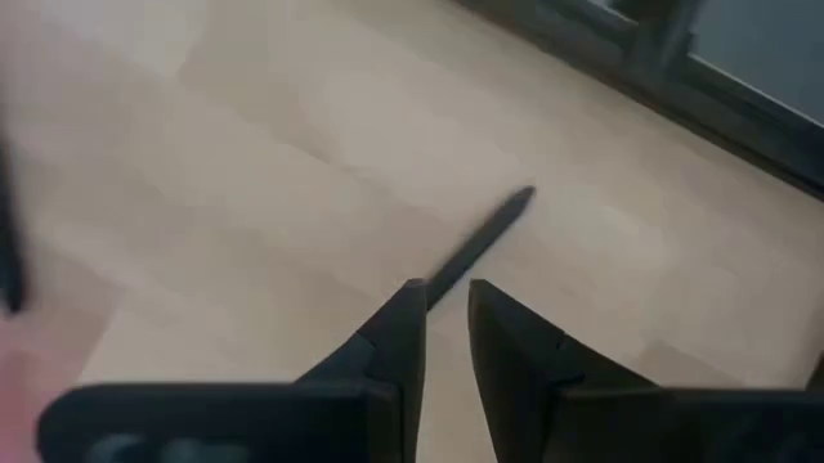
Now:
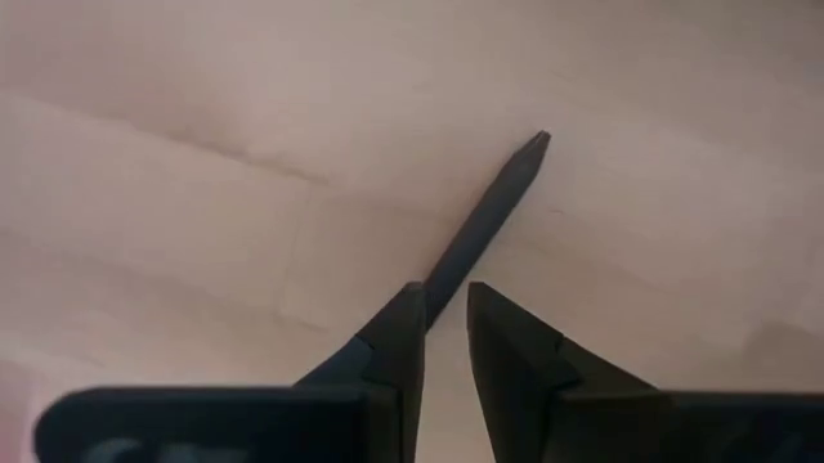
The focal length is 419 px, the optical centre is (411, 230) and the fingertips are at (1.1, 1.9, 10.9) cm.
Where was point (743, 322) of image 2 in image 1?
[642, 336]
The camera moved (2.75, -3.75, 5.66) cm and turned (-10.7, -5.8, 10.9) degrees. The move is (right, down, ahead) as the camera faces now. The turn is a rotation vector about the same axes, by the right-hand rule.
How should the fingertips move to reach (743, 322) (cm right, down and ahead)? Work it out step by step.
Match in image 1: (642, 336)
Lens distortion: small
Without the rotation = (642, 336) rotated by (10.7, 5.8, -10.9) degrees = (705, 209)
Disparity in y = 209 − 322 = -113 px
Pixels from centre = 209 − 230 = -21 px
Depth = (focal length × move down − pixels from centre × move ahead) / disparity = (419 × (-3.75) − (-21) × 5.66) / (-113) = (-1571.25 − (-118.86)) / (-113) = -1452.39 / (-113) = 12.9 cm
Right of the camera ≈ 10.4 cm
Down from the camera ≈ 2.9 cm
From the fingertips = (right, down, depth) − fingertips = (10.4, 2.9, 12.9) − (1.1, 1.9, 10.9) = (9.3, 1.0, 2.0) cm
Between the fingers? no
